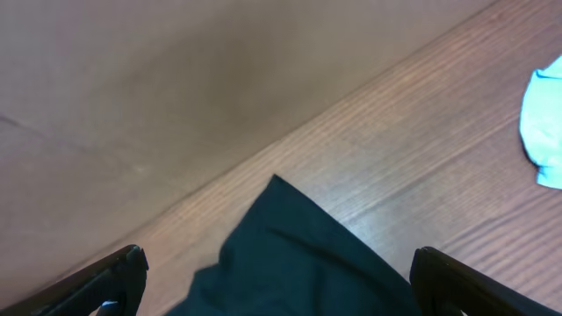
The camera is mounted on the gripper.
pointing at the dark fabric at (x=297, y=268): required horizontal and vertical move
0.024m right / 0.226m down
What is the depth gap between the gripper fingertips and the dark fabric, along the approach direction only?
approximately 0.217m
